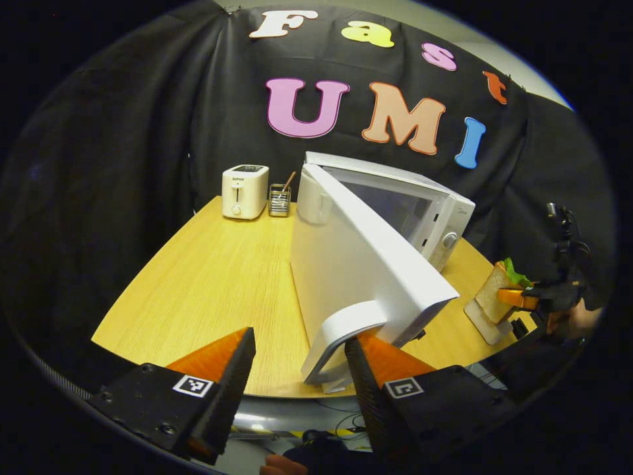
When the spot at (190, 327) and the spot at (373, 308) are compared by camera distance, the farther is the spot at (190, 327).
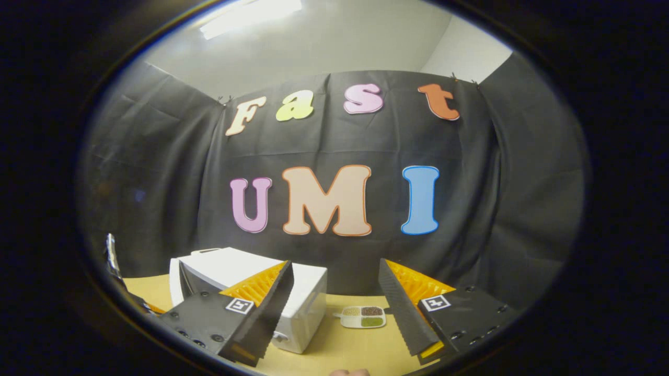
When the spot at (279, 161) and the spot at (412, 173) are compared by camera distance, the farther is the spot at (279, 161).
